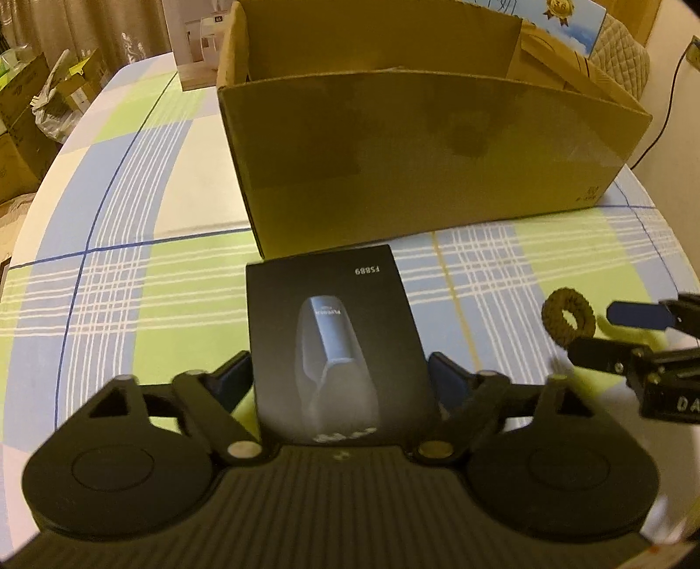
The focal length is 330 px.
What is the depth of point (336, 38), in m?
0.26
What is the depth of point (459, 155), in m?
0.17
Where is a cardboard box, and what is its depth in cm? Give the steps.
Position in the image: (341, 368)
Edge pixels: (252, 363), (419, 341)
Size in the image = √((419 − 252)² + (363 − 341)²) = 168 px
Physical size ≈ 7.5 cm
Distance from the camera = focal length × physical size ÷ size in the image = 330 × 7.5 ÷ 168 = 14.7 cm
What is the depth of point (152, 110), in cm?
32.4
